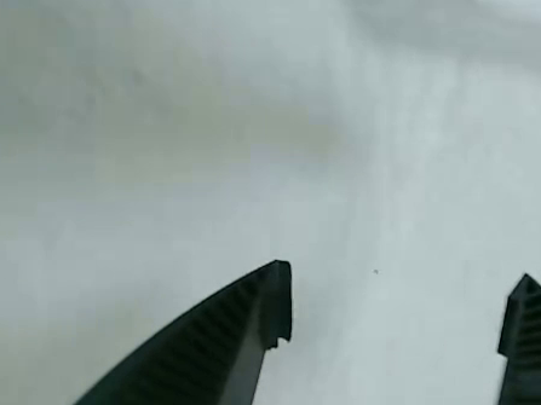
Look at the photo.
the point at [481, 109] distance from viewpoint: 16.3 cm
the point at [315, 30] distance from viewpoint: 16.0 cm
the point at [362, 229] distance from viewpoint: 17.0 cm
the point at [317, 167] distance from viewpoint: 16.7 cm
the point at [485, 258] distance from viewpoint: 17.2 cm
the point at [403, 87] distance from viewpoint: 16.2 cm
